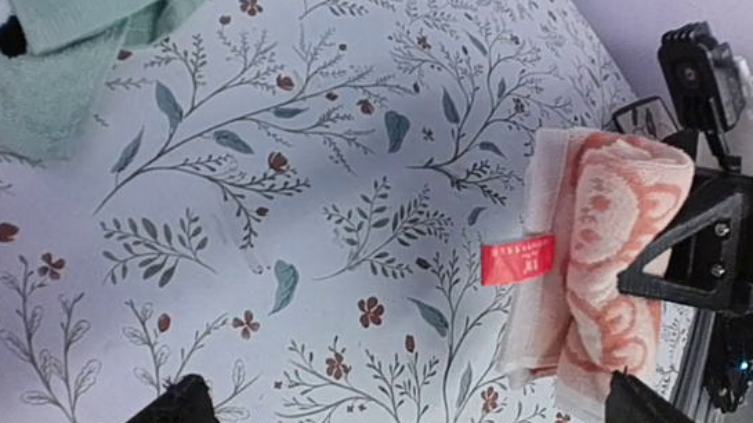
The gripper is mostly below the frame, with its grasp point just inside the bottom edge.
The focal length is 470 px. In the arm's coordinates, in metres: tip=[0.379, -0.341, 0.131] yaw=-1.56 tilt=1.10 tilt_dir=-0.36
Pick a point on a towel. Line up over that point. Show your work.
Towel: pixel (604, 190)
Where the gripper would land: (246, 404)
Offset right in the image ≈ 0.087 m
Offset up in the image ≈ 0.077 m
Image right, in the arm's axes = (cos(yaw), sin(yaw)) = (cos(-1.56), sin(-1.56)) = (0.011, -1.000)
Image up, in the arm's axes = (-sin(yaw), cos(yaw)) = (1.000, 0.011)
Move = offset right × image right + offset up × image up = 0.087 × (0.011, -1.000) + 0.077 × (1.000, 0.011) = (0.078, -0.086) m
New position = tip + move = (0.379, -0.341) + (0.078, -0.086) = (0.457, -0.427) m
Length of the move = √(0.078² + (-0.086)²) = 0.116 m
Lined up before the move (within 0.02 m)? 0.116 ≥ 0.02, so no
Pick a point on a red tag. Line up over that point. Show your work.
Red tag: pixel (516, 261)
Where the gripper would land: (246, 404)
Offset right in the image ≈ 0.071 m
Offset up in the image ≈ 0.056 m
Image right, in the arm's axes = (cos(yaw), sin(yaw)) = (cos(-1.56), sin(-1.56)) = (0.011, -1.000)
Image up, in the arm's axes = (-sin(yaw), cos(yaw)) = (1.000, 0.011)
Move = offset right × image right + offset up × image up = 0.071 × (0.011, -1.000) + 0.056 × (1.000, 0.011) = (0.057, -0.070) m
New position = tip + move = (0.379, -0.341) + (0.057, -0.070) = (0.436, -0.411) m
Length of the move = √(0.057² + (-0.070)²) = 0.090 m
Lined up before the move (within 0.02 m)? 0.090 ≥ 0.02, so no
